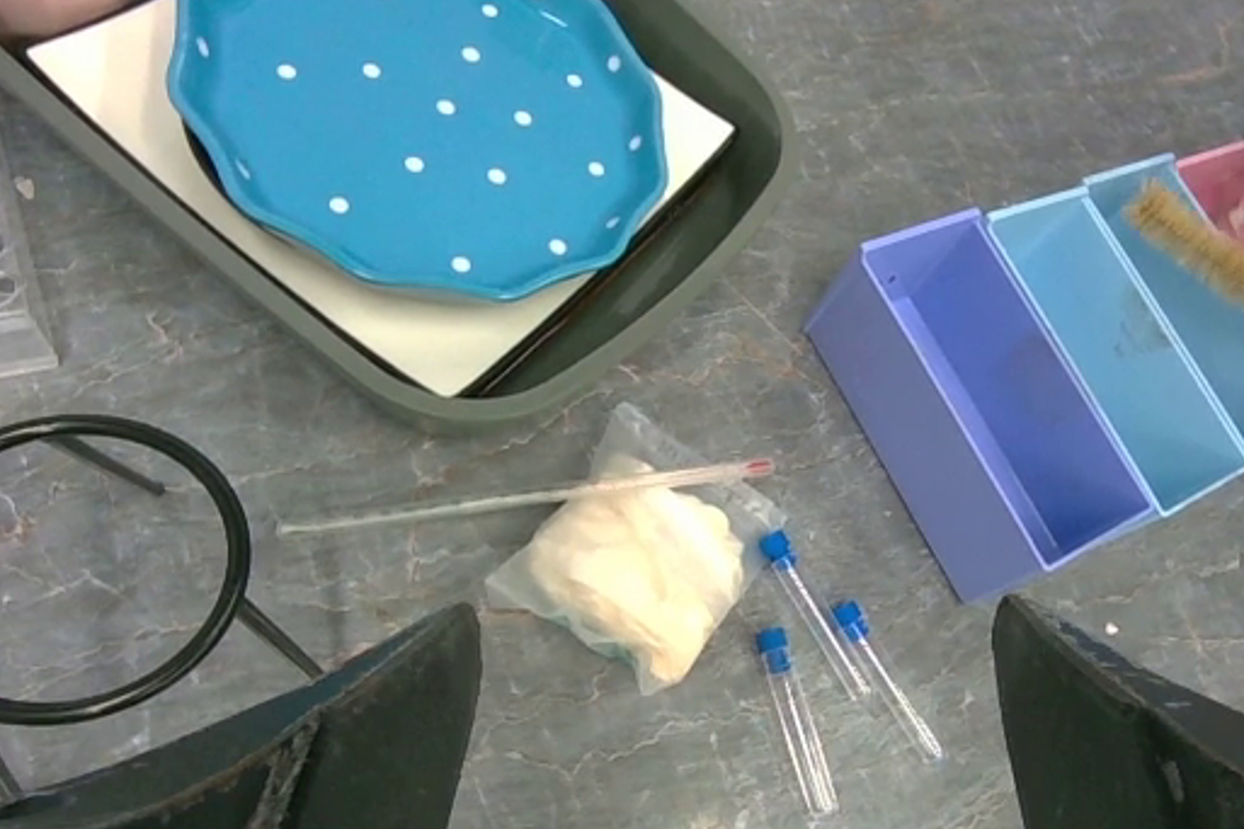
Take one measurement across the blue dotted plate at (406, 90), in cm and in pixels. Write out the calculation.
True size ≈ 19.3 cm
Opposite edges: (171, 70), (659, 134)
Size in the image = √((659 - 171)² + (134 - 70)²) = 492 px
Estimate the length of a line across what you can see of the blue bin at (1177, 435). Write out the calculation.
True size ≈ 17.1 cm
Opposite edges: (1034, 202), (1209, 490)
Size in the image = √((1209 - 1034)² + (490 - 202)²) = 337 px
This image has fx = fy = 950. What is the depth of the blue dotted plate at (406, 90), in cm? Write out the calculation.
Depth = focal length × true size / size in the image = 950 × 19.3 / 492 = 37.3 cm
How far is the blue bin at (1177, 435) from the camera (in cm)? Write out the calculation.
Depth = focal length × true size / size in the image = 950 × 17.1 / 337 = 48.2 cm
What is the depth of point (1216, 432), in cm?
47.5
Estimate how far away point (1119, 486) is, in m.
0.446
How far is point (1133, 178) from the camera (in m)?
0.517
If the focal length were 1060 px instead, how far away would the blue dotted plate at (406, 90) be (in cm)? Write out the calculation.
Depth = focal length × true size / size in the image = 1060 × 19.3 / 492 = 41.6 cm
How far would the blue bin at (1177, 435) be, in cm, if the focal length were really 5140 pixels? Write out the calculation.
Depth = focal length × true size / size in the image = 5140 × 17.1 / 337 = 260.8 cm
